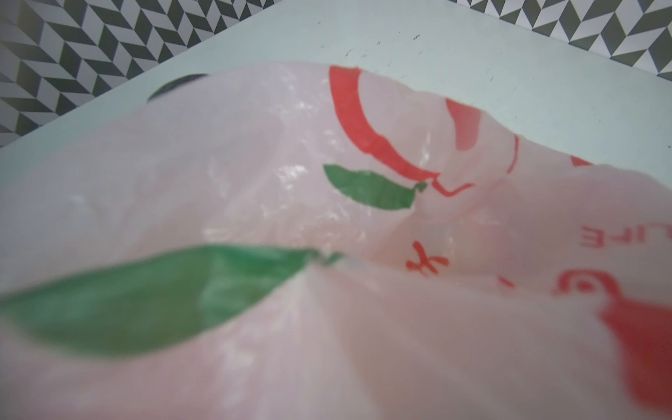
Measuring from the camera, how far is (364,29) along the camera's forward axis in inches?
12.85

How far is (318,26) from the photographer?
1.113 feet

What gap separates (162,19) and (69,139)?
194 mm

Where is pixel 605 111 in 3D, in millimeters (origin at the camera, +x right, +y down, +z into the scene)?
(255, -95, 230)

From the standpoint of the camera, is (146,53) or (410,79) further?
(146,53)

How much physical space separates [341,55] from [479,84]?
0.169 meters

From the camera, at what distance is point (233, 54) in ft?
1.073

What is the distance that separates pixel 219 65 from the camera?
0.317m

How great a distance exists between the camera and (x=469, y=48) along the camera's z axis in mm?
290

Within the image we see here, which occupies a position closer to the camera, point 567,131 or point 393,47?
point 567,131

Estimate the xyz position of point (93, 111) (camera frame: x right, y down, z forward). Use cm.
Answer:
(-32.0, -12.0, 29.7)

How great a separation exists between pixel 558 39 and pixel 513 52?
0.069 meters

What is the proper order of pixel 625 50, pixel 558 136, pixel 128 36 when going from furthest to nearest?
pixel 128 36, pixel 625 50, pixel 558 136

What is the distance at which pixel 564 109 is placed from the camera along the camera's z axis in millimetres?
235

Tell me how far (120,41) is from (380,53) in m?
0.350

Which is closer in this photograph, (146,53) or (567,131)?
(567,131)

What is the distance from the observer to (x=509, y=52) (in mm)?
283

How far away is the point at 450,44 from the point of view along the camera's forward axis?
297mm

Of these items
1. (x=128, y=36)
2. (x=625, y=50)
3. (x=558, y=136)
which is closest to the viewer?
(x=558, y=136)

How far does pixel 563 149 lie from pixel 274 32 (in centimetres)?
38.1

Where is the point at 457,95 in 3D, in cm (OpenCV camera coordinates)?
(12.0, -11.9, 25.2)

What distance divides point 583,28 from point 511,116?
16.4cm

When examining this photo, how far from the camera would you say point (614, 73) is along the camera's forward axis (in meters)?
0.255
